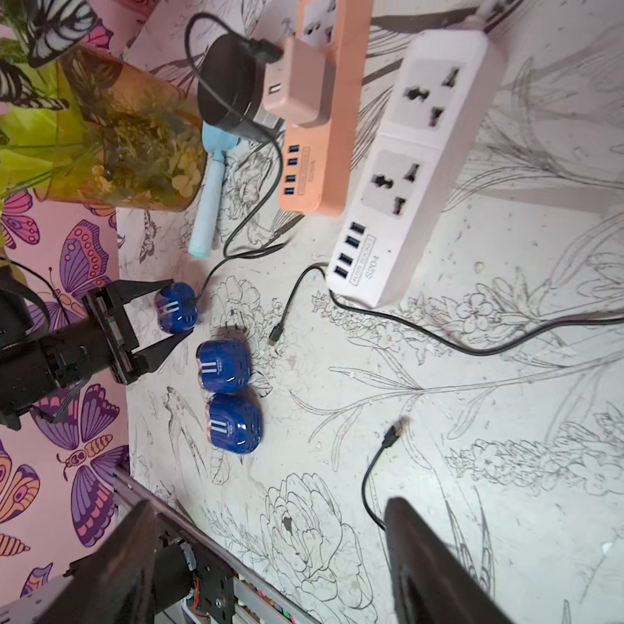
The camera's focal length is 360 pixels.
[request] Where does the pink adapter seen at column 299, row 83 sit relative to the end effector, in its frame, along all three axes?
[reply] Head 1.8 centimetres right, 10.9 centimetres up and 21.5 centimetres forward.
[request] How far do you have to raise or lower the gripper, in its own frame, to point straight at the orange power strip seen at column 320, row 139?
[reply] The gripper's vertical error to the orange power strip seen at column 320, row 139, expressed in its own frame, is 7.7 centimetres up.
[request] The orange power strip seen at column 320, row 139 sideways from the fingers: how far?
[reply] From here, 3.7 centimetres right.
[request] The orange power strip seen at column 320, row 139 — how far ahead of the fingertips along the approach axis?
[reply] Estimated 23.8 centimetres.
